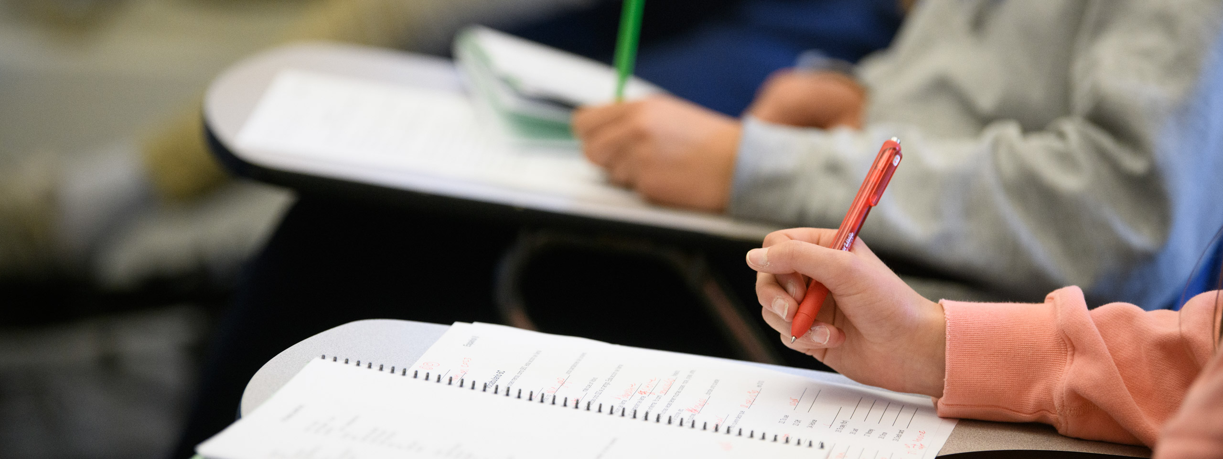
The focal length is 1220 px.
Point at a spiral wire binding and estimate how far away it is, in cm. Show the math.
Pixel: (575, 405)
Endpoints: (322, 357), (821, 446)
Size in pixels = √((821 − 322)² + (446 − 357)²) = 507 px
Real size ≈ 26.8 cm
Depth = focal length × real size / size in pixels = 1220 × 26.8 / 507 = 64.5 cm
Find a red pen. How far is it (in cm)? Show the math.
Pixel: (849, 230)
Endpoints: (790, 340), (898, 140)
Size in pixels = √((898 − 790)² + (340 − 140)²) = 227 px
Real size ≈ 12.9 cm
Depth = focal length × real size / size in pixels = 1220 × 12.9 / 227 = 69.3 cm
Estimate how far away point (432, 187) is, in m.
0.98
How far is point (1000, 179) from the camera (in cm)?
93.3
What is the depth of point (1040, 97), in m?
1.02
